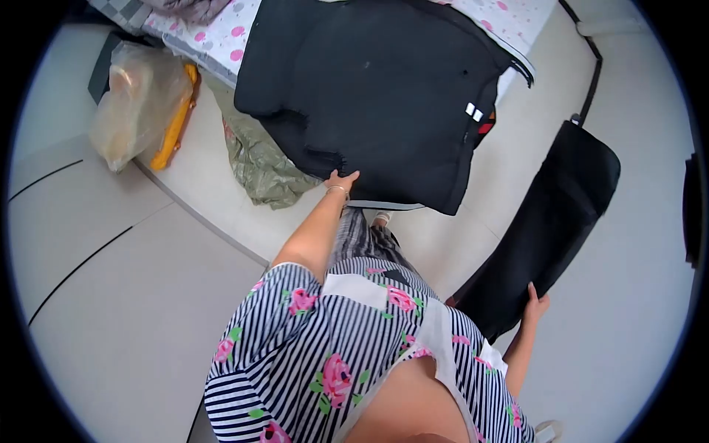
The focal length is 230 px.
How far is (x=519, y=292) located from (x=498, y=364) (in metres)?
0.366

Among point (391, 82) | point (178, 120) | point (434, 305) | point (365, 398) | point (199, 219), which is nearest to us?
point (365, 398)

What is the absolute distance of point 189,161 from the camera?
119.3cm

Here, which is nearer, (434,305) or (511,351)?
(434,305)

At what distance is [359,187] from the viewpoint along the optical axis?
2.187 feet

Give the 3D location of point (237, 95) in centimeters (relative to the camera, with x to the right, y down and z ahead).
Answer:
(-34.6, -33.7, 54.2)

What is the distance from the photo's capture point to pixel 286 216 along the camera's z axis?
49.20 inches

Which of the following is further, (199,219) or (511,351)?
(199,219)

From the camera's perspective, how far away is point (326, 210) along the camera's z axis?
0.488 meters

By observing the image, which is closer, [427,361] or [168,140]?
[427,361]

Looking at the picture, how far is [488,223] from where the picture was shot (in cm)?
142.0

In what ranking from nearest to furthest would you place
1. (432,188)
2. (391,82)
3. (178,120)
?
(391,82) → (432,188) → (178,120)

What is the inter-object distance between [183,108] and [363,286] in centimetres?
139.8

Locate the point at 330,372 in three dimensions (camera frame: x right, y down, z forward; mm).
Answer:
(-21, 140, 156)

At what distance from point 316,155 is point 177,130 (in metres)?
1.051

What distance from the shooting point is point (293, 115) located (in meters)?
0.654

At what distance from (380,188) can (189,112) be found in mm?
1293

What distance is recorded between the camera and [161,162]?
42.45 inches

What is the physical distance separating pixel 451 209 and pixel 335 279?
63.8cm

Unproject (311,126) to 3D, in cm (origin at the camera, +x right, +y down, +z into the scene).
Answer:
(-13.1, -25.2, 64.6)

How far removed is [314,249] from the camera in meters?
0.393

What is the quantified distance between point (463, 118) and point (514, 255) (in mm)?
446

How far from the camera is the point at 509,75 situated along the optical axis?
612mm
